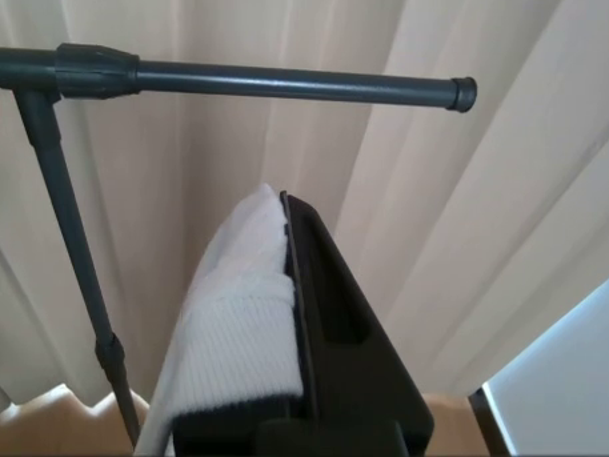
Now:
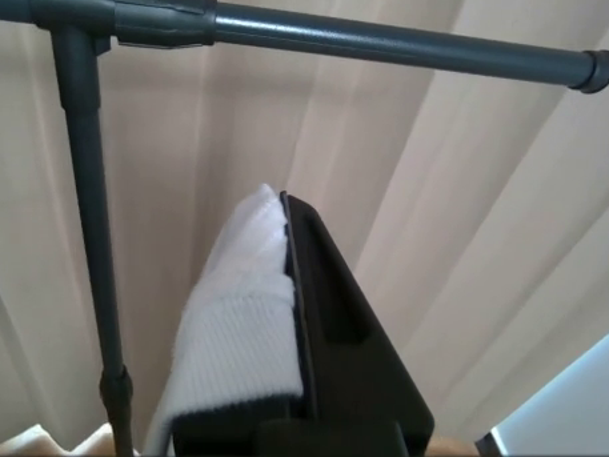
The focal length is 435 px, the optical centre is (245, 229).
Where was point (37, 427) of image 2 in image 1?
[63, 385]
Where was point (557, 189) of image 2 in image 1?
[520, 166]
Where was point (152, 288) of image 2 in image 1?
[150, 264]
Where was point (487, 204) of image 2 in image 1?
[453, 182]
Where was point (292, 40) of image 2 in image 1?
[202, 87]
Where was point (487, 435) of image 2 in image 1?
[478, 389]
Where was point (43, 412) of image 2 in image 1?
[65, 373]
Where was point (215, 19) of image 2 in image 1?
[136, 76]
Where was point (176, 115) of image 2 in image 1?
[155, 112]
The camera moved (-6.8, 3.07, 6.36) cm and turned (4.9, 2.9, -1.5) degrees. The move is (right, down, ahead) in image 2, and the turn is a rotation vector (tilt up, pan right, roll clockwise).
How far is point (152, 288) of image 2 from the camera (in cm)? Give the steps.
Same point in image 1: (150, 264)
Lens distortion: small
Without the rotation = (150, 264) rotated by (-4.9, -2.9, 1.5) degrees = (124, 300)
Shift in x = 124 - 152 = -28 px
Pixels from centre = 124 - 245 = -121 px
Depth = (focal length · move right - pixels from centre · move ahead) / shift = (435 · (-6.8) - (-121) · 6.36) / (-28) = (-2958 - (-769.56)) / (-28) = -2188.44 / (-28) = 78.2 cm
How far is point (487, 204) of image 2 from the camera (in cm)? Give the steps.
Same point in image 1: (453, 182)
Lens distortion: small
Without the rotation = (453, 182) rotated by (-4.9, -2.9, 1.5) degrees = (426, 225)
Shift in x = 426 - 487 = -61 px
Pixels from centre = 426 - 245 = 181 px
Depth = (focal length · move right - pixels from centre · move ahead) / shift = (435 · (-6.8) - 181 · 6.36) / (-61) = (-2958 - 1151.16) / (-61) = -4109.16 / (-61) = 67.4 cm
